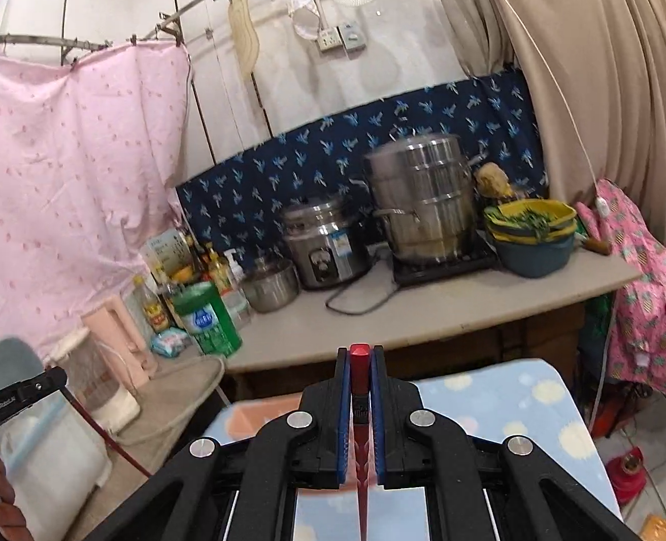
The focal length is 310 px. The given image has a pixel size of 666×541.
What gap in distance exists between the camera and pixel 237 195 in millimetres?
1201

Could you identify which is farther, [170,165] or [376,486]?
[170,165]

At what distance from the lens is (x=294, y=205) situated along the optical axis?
0.978 metres

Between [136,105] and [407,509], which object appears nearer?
[407,509]

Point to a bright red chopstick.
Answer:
(360,452)

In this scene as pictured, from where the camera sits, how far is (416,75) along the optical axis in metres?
1.019

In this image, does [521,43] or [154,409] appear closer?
[154,409]

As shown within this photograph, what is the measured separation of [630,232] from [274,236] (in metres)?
1.277

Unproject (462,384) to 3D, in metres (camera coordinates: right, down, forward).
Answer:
(0.218, 0.196, 0.481)

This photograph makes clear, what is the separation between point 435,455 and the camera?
0.057 m

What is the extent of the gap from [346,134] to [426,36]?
1.801ft

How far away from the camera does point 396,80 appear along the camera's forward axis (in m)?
1.038

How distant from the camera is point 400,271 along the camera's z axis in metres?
0.832

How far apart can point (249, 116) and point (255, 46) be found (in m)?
0.383

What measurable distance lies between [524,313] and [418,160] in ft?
1.382

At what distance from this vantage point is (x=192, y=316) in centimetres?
71.5

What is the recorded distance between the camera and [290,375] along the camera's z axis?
31.89 inches

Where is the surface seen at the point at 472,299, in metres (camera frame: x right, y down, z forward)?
(0.318, 0.065, 0.668)
